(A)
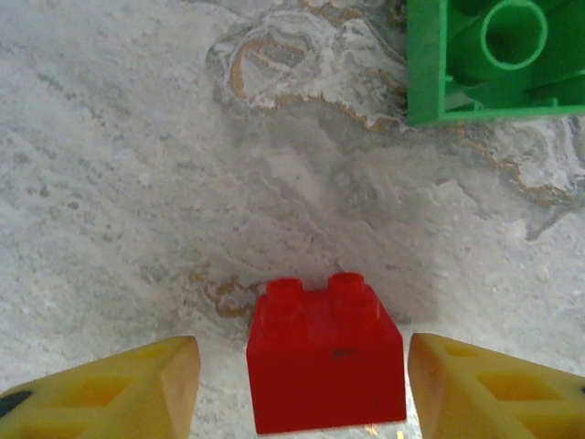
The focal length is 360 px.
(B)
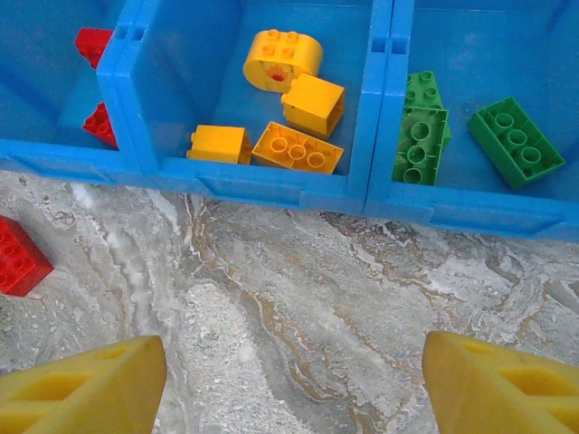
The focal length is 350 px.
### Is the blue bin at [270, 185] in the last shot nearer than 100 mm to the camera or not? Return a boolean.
False

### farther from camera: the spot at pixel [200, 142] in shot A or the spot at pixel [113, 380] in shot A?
Of the two, the spot at pixel [200, 142] in shot A and the spot at pixel [113, 380] in shot A, the farther is the spot at pixel [200, 142] in shot A.

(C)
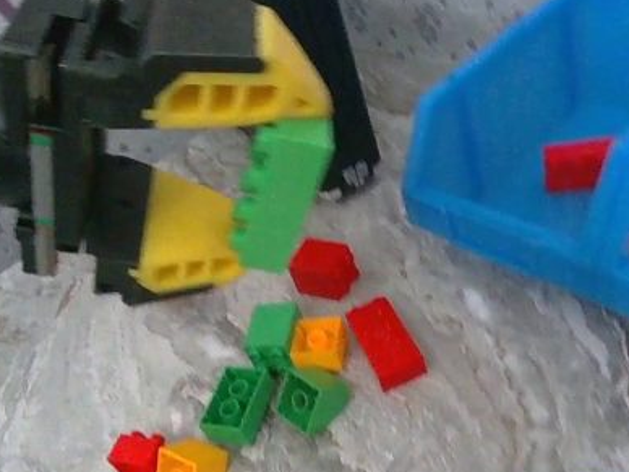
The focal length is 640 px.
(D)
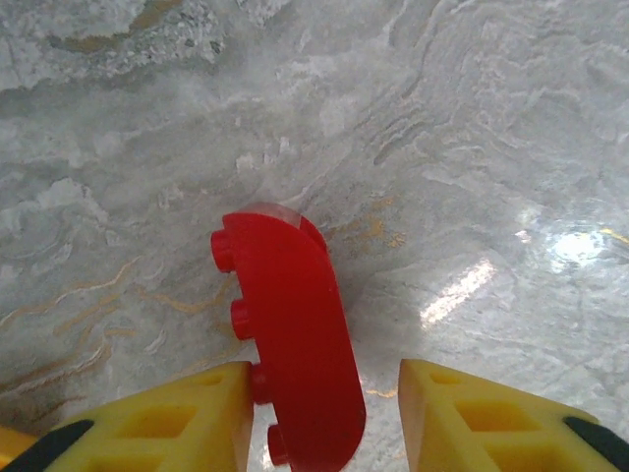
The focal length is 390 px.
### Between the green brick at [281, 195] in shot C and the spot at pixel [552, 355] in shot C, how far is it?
From the spot at pixel [552, 355] in shot C to the green brick at [281, 195] in shot C it is 245 mm.

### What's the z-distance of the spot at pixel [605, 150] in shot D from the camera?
Along the camera's viewing axis, the spot at pixel [605, 150] in shot D is 107 mm out.

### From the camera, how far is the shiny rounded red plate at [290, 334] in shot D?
The shiny rounded red plate at [290, 334] in shot D sits 79 mm from the camera.

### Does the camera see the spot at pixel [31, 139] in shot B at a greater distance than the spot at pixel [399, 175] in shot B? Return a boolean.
True

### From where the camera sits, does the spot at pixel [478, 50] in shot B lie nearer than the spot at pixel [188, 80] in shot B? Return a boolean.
False

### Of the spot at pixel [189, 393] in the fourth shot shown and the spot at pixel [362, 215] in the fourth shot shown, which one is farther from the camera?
In terms of distance to the camera, between the spot at pixel [362, 215] in the fourth shot shown and the spot at pixel [189, 393] in the fourth shot shown the larger belongs to the spot at pixel [362, 215] in the fourth shot shown.

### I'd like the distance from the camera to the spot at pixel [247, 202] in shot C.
From the look of it, the spot at pixel [247, 202] in shot C is 234 mm from the camera.

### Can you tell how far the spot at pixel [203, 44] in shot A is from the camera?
Measured from the camera, the spot at pixel [203, 44] in shot A is 90 mm away.

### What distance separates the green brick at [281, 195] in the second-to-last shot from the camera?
The depth at the green brick at [281, 195] in the second-to-last shot is 225 mm.

